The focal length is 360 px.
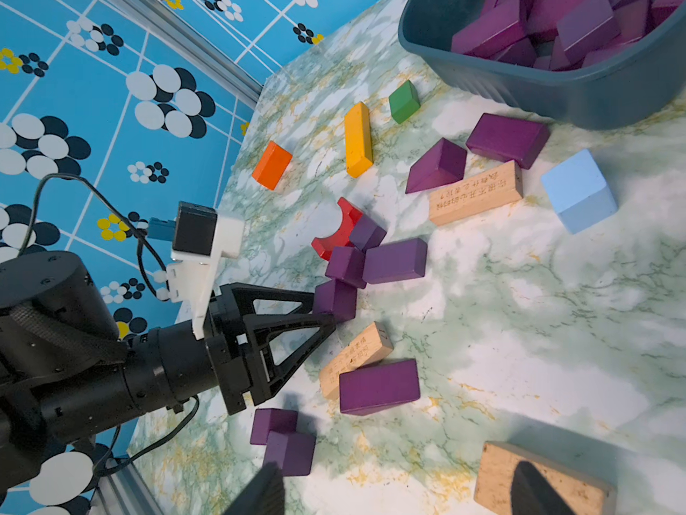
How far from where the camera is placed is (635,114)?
198 millimetres

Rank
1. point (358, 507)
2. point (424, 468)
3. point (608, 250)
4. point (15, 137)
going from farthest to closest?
1. point (15, 137)
2. point (358, 507)
3. point (424, 468)
4. point (608, 250)

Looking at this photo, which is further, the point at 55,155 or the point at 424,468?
the point at 55,155

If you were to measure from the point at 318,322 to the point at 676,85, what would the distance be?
0.28 meters

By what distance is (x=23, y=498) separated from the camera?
1.960 feet

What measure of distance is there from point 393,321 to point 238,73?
26.67 inches

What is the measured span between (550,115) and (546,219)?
70 millimetres

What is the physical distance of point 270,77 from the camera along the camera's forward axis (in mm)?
754

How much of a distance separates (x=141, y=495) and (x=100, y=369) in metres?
0.35

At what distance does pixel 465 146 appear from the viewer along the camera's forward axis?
292 mm

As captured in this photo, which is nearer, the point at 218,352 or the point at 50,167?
the point at 218,352

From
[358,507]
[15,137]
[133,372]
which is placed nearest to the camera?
[358,507]

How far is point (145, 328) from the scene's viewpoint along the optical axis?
70.2 cm

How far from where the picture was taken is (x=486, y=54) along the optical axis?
10.85 inches

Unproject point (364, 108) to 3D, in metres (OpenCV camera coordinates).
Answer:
(0.029, -0.163, 0.434)

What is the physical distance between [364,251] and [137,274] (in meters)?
0.53

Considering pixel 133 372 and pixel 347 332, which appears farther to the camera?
pixel 347 332

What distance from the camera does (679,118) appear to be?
19.3 cm

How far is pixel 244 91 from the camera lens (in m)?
0.80

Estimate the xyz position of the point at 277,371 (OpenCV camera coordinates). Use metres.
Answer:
(-0.053, 0.090, 0.308)

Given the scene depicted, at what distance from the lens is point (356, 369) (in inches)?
11.10

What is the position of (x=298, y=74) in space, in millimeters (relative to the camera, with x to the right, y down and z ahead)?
(-70, -292, 648)

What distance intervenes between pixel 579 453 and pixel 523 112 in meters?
0.23
